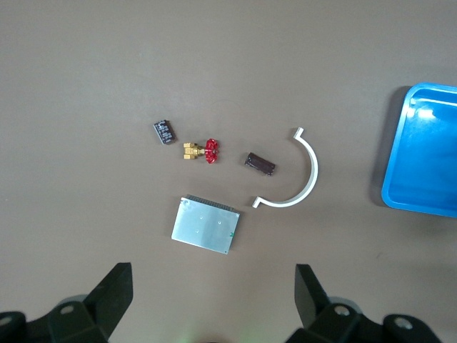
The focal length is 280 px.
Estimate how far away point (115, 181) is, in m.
0.63
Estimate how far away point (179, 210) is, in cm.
59.9
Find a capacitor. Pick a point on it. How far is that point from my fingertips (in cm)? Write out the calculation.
Where the fingertips would meet: at (213, 279), depth: about 16.4 cm
Capacitor: at (260, 163), depth: about 59.4 cm
Forward = object depth - fingertip depth = 59.4 - 16.4 = 43.0 cm
Right of the fingertips: about 7.5 cm
Down from the fingertips: about -8.5 cm
Distance = sqrt(forward^2 + right^2 + down^2) = sqrt(43.0^2 + 7.5^2 + (-8.5)^2) = 44.5 cm
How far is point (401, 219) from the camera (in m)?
0.63
